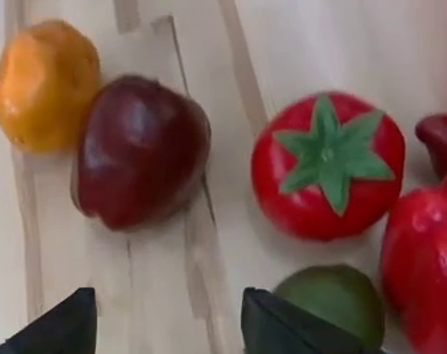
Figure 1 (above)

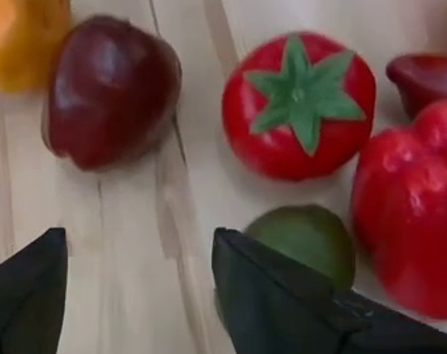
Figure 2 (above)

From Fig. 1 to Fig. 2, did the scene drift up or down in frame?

up

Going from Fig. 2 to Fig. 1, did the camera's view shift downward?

no

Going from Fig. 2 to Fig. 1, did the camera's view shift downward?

no

